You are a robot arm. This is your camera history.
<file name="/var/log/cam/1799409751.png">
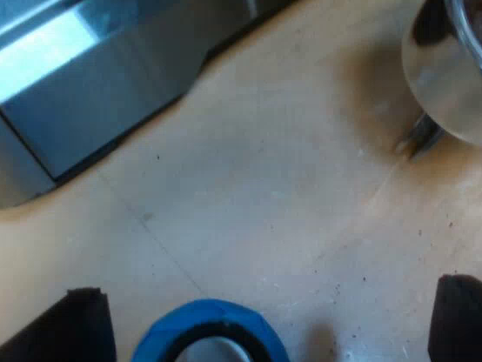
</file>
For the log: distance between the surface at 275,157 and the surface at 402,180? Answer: about 4.9 cm
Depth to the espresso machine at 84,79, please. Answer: about 15.4 cm
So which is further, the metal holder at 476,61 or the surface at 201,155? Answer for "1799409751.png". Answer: the surface at 201,155
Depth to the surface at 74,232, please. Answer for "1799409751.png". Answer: about 18.2 cm
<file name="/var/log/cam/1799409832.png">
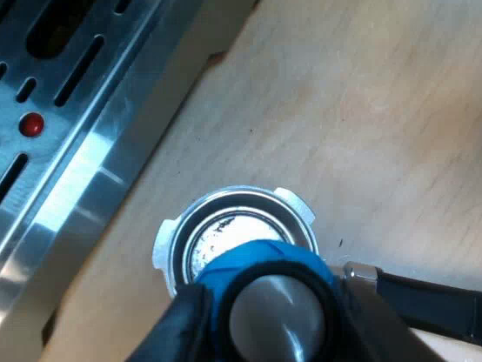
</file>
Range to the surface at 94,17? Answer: about 23.9 cm
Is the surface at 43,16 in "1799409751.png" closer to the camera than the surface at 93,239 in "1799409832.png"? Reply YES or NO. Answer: YES
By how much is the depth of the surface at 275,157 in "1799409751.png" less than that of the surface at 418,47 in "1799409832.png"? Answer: 8.8 cm
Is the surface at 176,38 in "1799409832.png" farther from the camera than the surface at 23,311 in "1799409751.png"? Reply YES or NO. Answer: YES
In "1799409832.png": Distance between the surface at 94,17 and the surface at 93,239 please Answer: about 9.9 cm
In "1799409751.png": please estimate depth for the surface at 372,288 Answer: about 18.2 cm
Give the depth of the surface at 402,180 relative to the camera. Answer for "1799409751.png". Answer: about 19.8 cm
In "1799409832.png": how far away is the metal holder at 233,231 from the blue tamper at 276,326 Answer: about 12.4 cm
